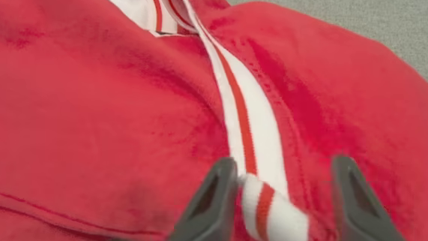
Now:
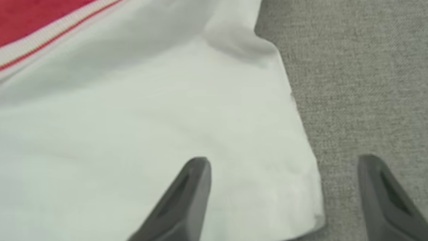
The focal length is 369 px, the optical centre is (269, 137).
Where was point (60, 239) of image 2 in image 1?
out of view
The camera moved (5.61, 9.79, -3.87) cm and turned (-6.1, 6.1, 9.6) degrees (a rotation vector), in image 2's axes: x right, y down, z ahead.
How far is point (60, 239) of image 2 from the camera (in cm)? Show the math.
Same point in image 1: out of view, so can't triangulate
Depth ≈ 10.9 cm
